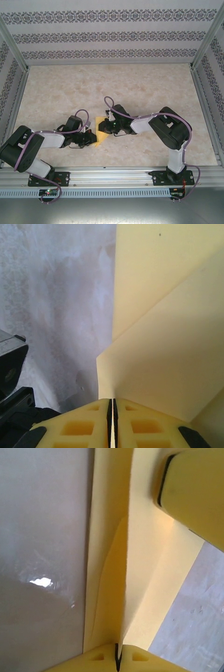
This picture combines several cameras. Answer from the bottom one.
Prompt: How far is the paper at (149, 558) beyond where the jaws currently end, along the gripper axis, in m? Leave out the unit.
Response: 0.014

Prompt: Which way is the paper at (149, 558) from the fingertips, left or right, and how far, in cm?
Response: right: 1.1

